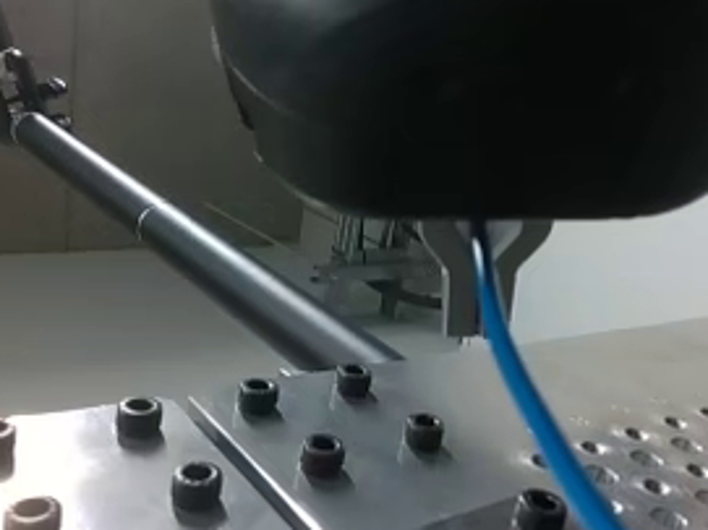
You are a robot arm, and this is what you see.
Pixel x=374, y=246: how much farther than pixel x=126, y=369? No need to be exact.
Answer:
44 cm
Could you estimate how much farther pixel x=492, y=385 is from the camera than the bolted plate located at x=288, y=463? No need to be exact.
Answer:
6 cm
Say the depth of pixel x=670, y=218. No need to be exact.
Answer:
135 cm
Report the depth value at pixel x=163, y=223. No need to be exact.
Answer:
45 cm
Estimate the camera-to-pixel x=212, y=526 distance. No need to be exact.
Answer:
15 cm
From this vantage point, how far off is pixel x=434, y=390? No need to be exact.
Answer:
23 cm
